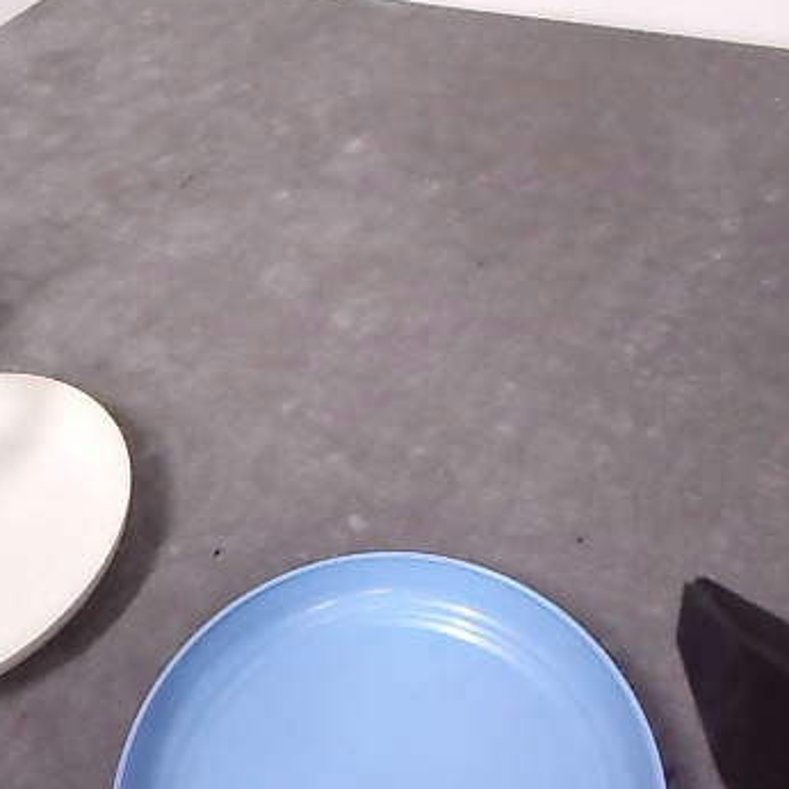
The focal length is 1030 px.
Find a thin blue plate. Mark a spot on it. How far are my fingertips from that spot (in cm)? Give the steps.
Where the fingertips would meet: at (309, 615), depth ≈ 12.3 cm
Thin blue plate: at (391, 737), depth ≈ 40.2 cm
Ahead = object depth − fingertip depth = 40.2 − 12.3 = 27.9 cm
Right of the fingertips ≈ 3.4 cm
Down from the fingertips ≈ 11.5 cm
Total distance = √(ahead² + right² + down²) = √(27.9² + 3.4² + 11.5²) = 30.4 cm
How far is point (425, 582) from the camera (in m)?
0.433
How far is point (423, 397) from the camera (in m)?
0.536
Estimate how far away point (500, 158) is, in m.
0.680
